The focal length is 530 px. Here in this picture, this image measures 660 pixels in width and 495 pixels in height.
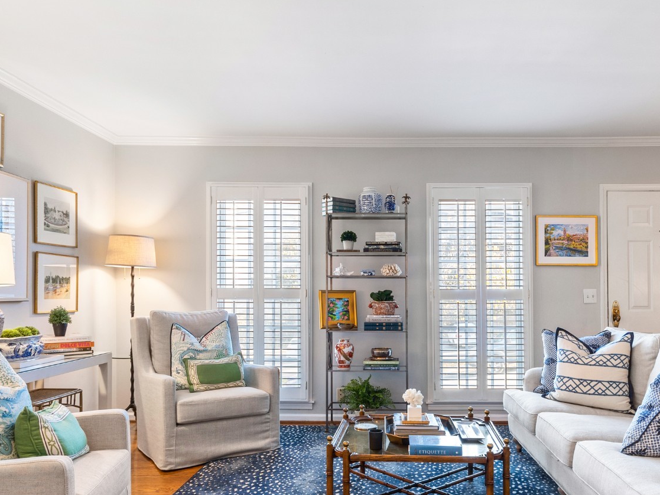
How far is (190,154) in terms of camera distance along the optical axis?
505cm

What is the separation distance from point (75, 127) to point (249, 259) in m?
1.67

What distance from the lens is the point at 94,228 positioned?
4792mm

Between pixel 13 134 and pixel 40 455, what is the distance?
2.72 meters

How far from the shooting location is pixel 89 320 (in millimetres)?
4632

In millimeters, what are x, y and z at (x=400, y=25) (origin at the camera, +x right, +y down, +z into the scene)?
(384, -1121, 2839)

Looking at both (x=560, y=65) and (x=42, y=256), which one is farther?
(x=42, y=256)

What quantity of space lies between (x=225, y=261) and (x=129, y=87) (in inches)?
63.9

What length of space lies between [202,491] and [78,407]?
155 cm

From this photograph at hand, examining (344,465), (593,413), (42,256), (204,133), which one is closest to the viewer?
(344,465)

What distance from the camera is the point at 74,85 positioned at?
3943 millimetres

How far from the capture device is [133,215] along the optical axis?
5.05m

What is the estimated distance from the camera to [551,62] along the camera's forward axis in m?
3.16

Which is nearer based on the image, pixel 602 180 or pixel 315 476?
pixel 315 476

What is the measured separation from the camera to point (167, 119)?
179 inches

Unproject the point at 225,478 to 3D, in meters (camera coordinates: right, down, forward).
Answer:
(-0.62, 1.42, 3.20)

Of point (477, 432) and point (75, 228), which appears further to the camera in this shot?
point (75, 228)

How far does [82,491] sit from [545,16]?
2.88 meters

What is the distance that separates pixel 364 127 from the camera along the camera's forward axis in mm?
4537

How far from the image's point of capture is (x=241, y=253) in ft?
16.1

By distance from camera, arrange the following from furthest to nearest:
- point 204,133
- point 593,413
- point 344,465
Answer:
point 204,133, point 593,413, point 344,465

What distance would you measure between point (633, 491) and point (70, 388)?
142 inches

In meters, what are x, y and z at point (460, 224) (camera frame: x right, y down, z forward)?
(1.19, -0.19, 4.67)
